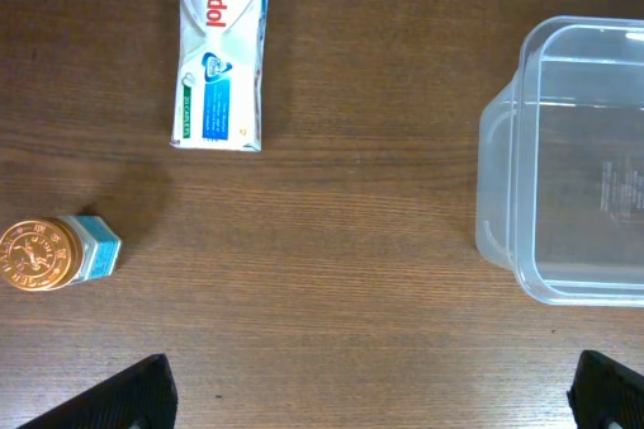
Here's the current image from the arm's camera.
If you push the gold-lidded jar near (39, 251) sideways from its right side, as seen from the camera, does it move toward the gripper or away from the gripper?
away from the gripper
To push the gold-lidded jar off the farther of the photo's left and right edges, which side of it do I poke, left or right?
left
